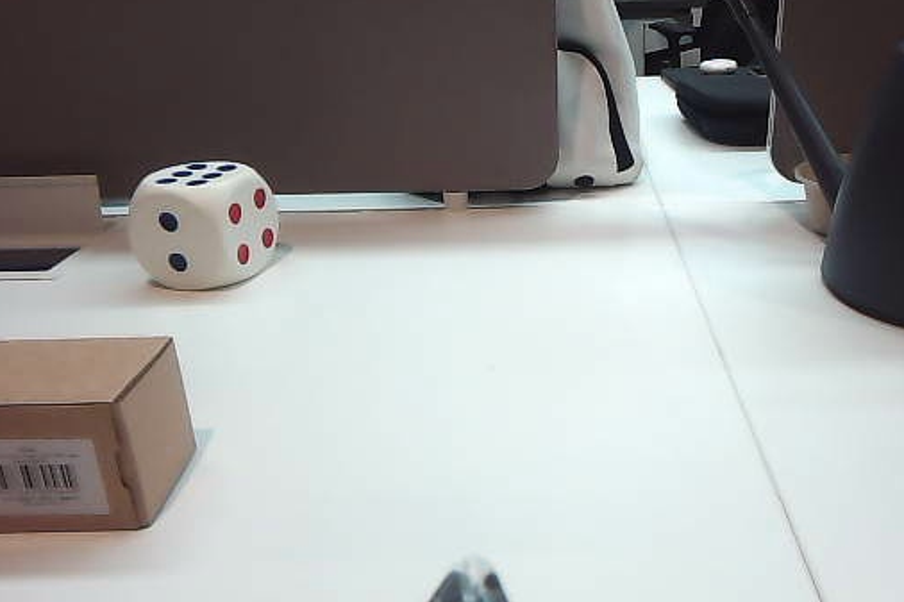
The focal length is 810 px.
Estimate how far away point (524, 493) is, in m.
0.388
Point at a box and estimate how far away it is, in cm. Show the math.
Position in the image: (79, 426)
Edges: (77, 340), (81, 530)
Span in pixels = sqrt((81 - 77)^2 + (530 - 340)^2) = 190 px
Physical span ≈ 8.9 cm
Distance = focal length * physical span / span in pixels = 810 * 8.9 / 190 = 37.9 cm
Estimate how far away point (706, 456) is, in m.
0.412
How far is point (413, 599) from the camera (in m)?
0.328
